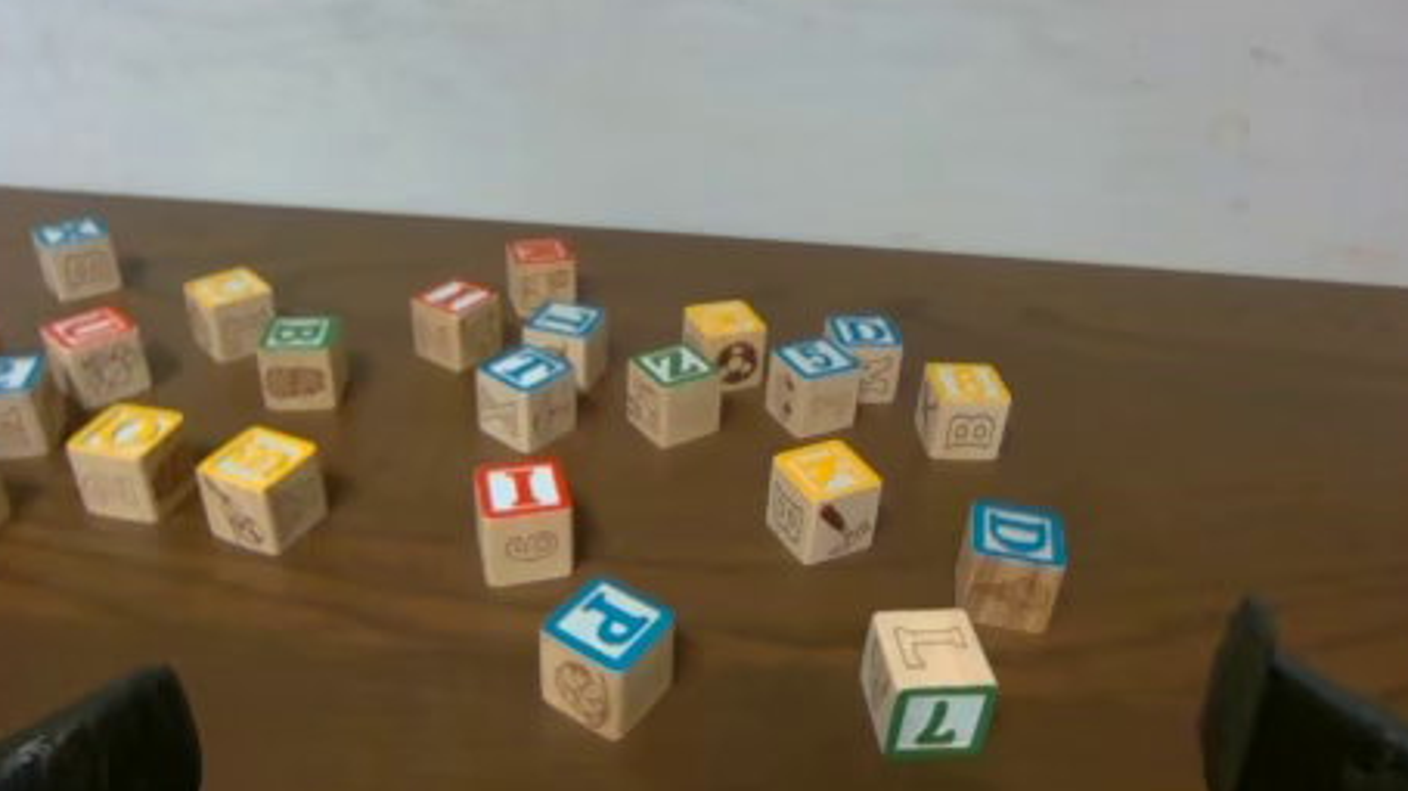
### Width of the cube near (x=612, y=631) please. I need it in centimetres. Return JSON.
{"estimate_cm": 4.1}

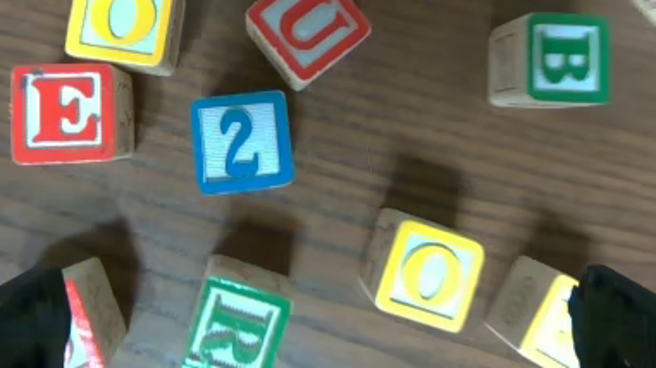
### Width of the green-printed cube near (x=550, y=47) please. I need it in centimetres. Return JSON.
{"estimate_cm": 4.0}

